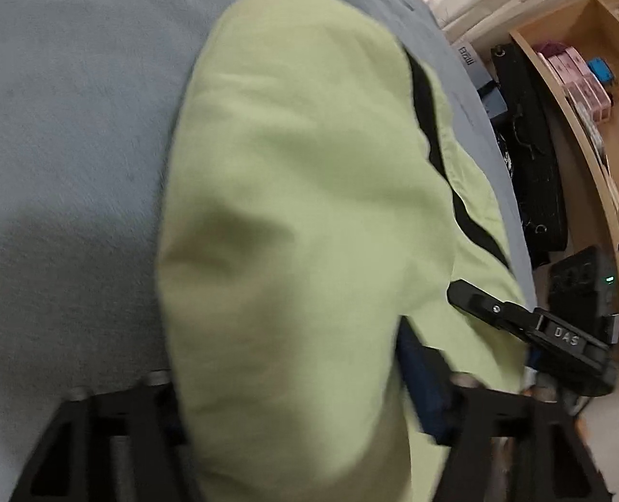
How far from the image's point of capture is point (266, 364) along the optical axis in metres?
0.069

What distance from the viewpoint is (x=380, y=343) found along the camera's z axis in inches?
3.50

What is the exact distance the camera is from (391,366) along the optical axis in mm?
92

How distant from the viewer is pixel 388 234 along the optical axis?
11.2cm

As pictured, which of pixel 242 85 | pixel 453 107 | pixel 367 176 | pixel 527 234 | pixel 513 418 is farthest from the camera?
pixel 527 234

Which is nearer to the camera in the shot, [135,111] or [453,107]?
[135,111]

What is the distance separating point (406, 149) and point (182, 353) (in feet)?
0.386

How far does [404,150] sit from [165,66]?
0.376 feet

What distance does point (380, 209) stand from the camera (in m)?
0.113

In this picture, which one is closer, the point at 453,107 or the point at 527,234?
the point at 453,107

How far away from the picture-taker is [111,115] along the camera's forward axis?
0.085 metres

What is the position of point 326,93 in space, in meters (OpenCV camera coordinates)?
(0.007, -0.059, 0.101)

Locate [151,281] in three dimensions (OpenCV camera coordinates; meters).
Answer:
(-0.049, 0.010, 0.083)

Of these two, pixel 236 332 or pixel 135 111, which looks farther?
pixel 135 111

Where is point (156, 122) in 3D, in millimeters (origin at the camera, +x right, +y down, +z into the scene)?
(-60, -50, 97)

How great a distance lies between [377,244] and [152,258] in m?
0.077

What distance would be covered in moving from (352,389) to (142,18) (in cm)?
18.6

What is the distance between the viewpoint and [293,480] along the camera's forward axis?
0.064 metres

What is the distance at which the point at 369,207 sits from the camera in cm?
10.9

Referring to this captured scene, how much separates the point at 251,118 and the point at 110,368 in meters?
0.087

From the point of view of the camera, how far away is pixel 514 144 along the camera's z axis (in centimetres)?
72.0

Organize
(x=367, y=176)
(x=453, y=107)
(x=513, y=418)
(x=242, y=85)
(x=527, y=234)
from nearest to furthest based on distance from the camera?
(x=513, y=418)
(x=242, y=85)
(x=367, y=176)
(x=453, y=107)
(x=527, y=234)

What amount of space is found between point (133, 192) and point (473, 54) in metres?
1.228
